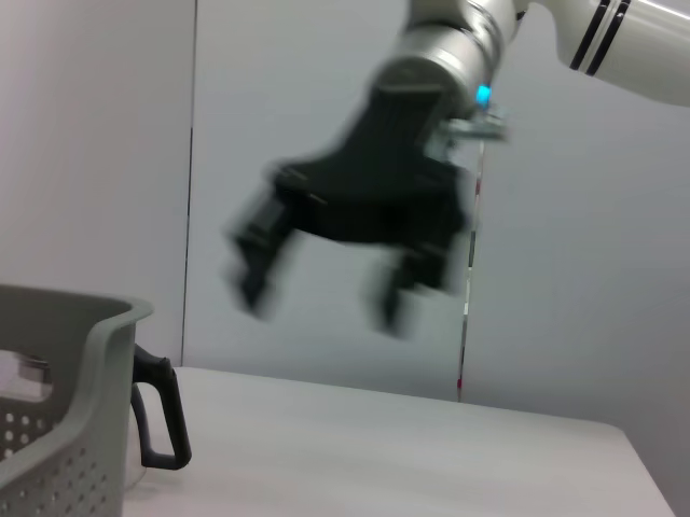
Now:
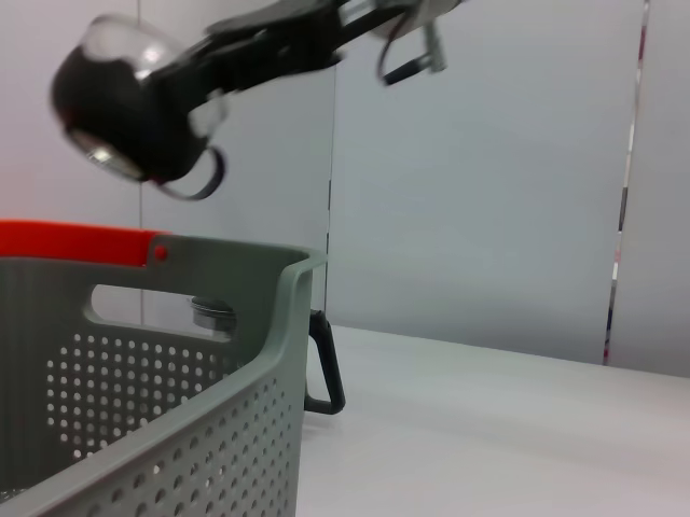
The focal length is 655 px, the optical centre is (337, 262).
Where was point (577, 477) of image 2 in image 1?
out of view
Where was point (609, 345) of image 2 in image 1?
[461, 383]
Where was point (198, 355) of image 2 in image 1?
[9, 417]
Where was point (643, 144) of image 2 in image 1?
[488, 192]
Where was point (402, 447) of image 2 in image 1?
[250, 501]
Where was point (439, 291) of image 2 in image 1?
[300, 331]
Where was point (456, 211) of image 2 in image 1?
[317, 251]
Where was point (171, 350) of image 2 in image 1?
out of view
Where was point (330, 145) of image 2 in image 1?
[189, 181]
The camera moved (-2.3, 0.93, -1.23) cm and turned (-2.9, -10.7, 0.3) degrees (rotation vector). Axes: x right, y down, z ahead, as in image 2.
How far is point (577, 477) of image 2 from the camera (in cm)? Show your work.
In image 1: out of view, so can't triangulate
Depth ≈ 52.3 cm
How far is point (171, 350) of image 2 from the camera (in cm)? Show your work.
In image 1: out of view, so can't triangulate
Depth ≈ 41.7 cm
